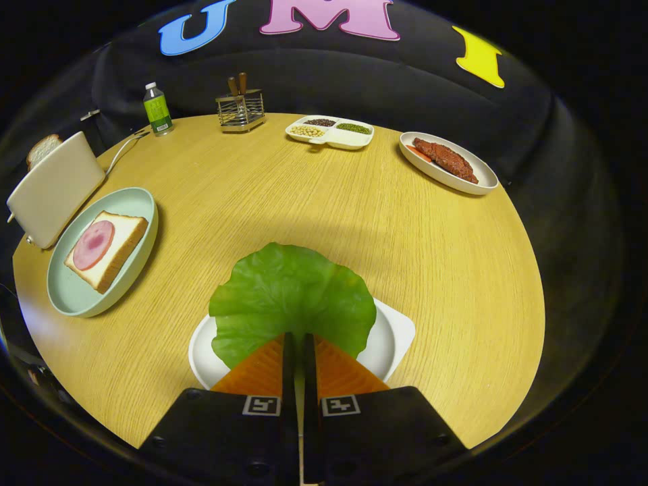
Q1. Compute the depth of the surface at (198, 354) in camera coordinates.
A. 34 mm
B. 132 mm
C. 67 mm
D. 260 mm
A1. B

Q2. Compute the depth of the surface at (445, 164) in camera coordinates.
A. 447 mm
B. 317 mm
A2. B

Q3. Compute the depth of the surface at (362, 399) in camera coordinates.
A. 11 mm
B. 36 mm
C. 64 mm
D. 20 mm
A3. C

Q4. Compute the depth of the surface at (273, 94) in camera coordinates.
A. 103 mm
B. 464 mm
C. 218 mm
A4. B

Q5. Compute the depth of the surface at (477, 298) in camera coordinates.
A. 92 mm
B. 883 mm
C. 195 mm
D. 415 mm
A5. C

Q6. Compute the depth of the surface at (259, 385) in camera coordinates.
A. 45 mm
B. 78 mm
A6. B

